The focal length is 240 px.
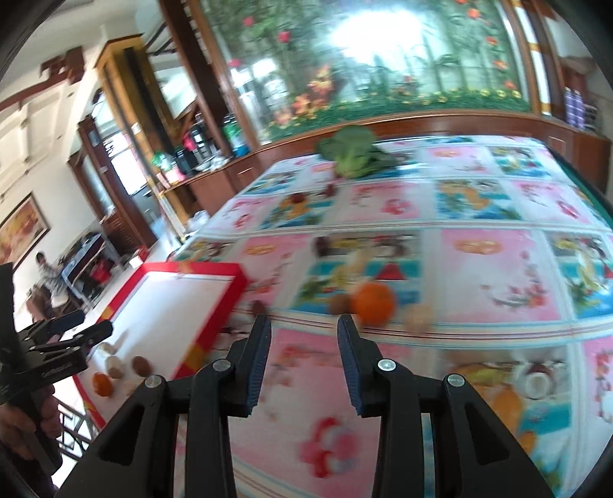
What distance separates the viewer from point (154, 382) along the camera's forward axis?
0.202 feet

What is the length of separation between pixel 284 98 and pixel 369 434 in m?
1.521

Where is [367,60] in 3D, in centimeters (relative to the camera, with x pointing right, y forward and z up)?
(33.9, 88.4, 105.2)

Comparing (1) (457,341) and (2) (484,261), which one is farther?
(2) (484,261)

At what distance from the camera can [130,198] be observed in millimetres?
2829

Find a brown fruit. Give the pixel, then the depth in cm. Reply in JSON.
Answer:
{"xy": [339, 303], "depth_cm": 19.6}

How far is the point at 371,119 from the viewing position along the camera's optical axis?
41.01 inches

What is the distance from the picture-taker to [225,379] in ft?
0.230

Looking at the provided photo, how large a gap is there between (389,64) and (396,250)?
1.234 metres

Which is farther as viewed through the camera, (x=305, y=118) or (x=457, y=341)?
(x=305, y=118)

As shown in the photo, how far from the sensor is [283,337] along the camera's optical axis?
20.9cm

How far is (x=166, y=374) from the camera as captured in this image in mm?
203

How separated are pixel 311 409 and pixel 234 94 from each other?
1.625 m

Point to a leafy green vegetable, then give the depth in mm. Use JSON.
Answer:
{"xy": [354, 151], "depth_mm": 399}

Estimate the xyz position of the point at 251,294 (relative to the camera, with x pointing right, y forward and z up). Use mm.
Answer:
(-62, 273, -41)

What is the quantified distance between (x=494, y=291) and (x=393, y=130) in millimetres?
1146

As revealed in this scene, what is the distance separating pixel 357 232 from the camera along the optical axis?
292 millimetres

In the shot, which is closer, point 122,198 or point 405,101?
point 405,101

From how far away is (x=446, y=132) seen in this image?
0.909 m
